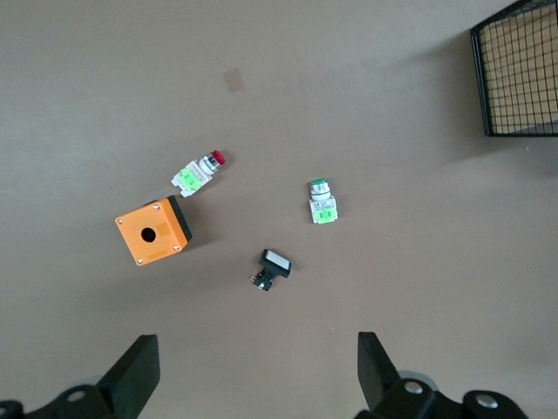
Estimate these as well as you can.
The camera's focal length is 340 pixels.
To aim the arm at the orange box near column 155, row 233, jog it 17.0 cm to the left and 0.6 cm up.
The axial distance from the jaws to the orange box near column 155, row 233 is 31.8 cm.
